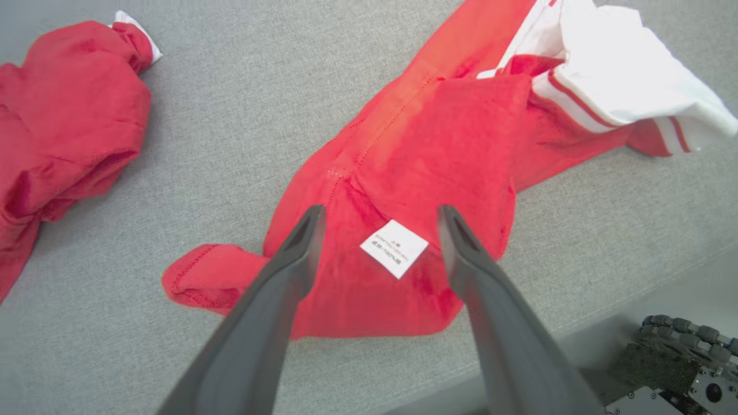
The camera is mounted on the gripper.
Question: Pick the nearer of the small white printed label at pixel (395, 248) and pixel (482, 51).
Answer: the small white printed label at pixel (395, 248)

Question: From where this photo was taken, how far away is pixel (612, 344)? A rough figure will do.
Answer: 22 centimeters

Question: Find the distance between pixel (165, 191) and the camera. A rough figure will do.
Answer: 22 centimeters

